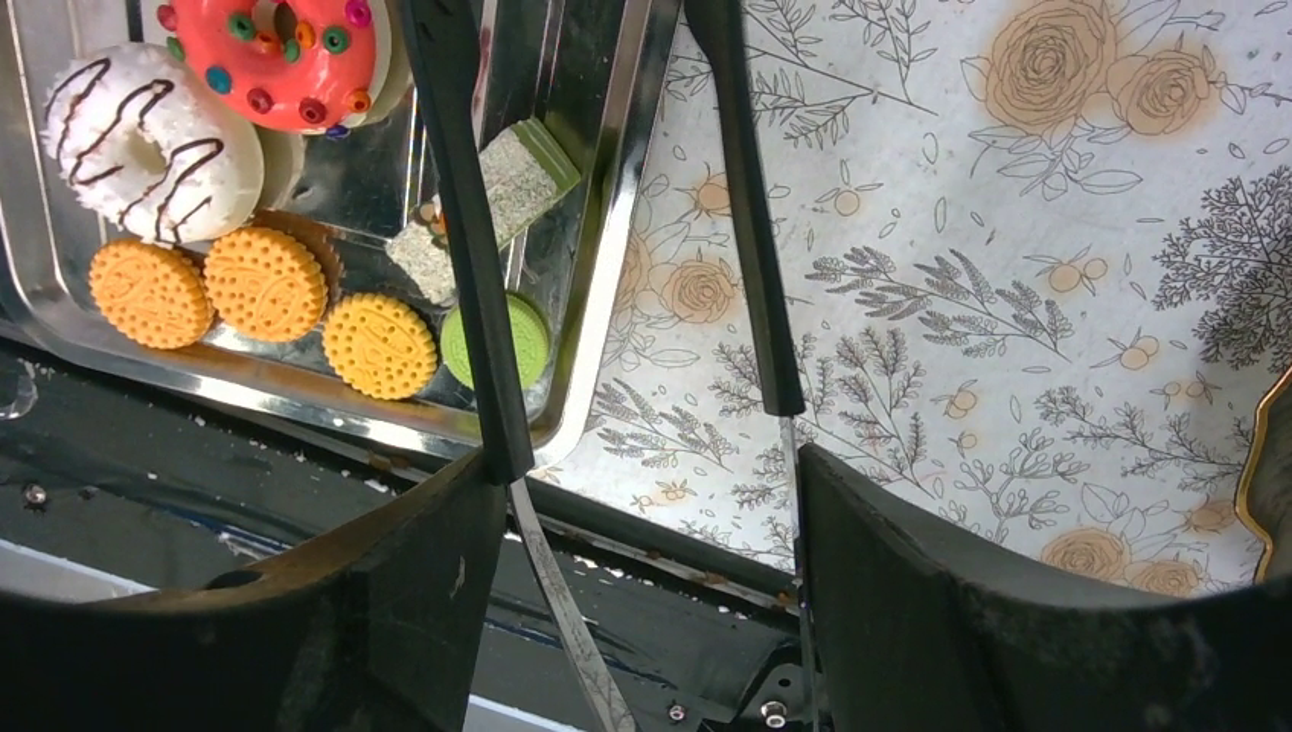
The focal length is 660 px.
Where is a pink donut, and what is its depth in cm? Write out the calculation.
Position in the image: (297, 83)
Edge pixels: (191, 67), (389, 67)
Span in the image = 389 - 191 = 198 px
Physical span: about 6.2 cm
Depth = focal length * physical span / span in the image = 660 * 6.2 / 198 = 20.7 cm
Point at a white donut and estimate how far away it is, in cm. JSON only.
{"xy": [154, 148], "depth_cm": 23.8}
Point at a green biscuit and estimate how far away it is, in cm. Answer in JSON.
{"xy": [535, 351], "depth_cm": 27.1}
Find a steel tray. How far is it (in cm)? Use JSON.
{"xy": [576, 52], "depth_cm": 22.9}
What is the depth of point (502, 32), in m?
0.229
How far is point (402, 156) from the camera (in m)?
0.250
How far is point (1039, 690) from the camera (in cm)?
5.5
